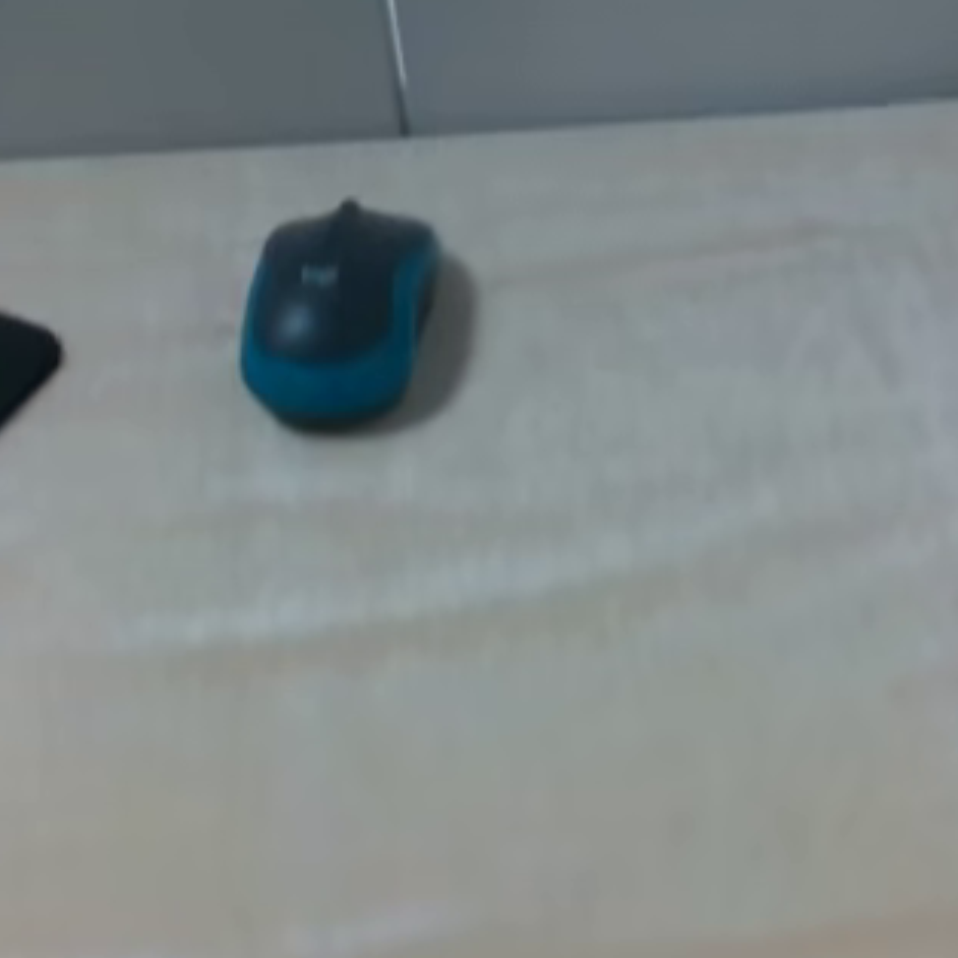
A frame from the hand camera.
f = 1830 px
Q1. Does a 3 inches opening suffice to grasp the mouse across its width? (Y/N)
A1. Y

